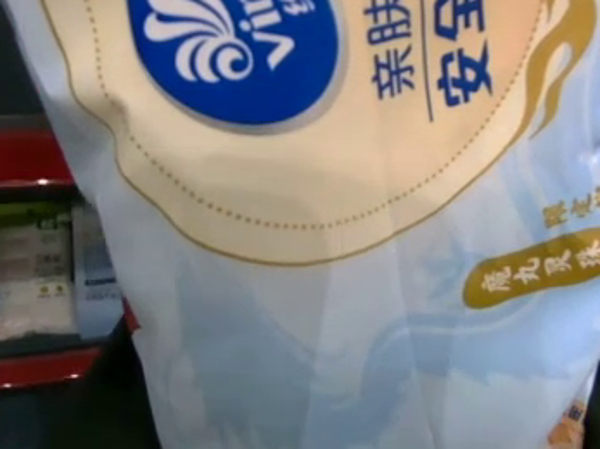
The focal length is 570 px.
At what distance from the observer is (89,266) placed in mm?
721

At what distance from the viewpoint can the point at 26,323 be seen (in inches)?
27.43

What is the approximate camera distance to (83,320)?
0.70m

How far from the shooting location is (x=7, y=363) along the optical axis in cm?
68.2

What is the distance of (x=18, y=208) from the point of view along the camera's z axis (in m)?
0.79

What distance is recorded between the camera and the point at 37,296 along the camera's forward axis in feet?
2.34

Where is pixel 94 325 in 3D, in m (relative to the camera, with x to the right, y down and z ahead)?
(-0.260, 0.128, 0.705)

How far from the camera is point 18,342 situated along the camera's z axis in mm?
691

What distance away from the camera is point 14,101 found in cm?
37.2

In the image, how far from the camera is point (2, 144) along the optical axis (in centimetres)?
36.4

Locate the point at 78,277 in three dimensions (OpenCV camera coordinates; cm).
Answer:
(-28.1, 6.8, 71.2)
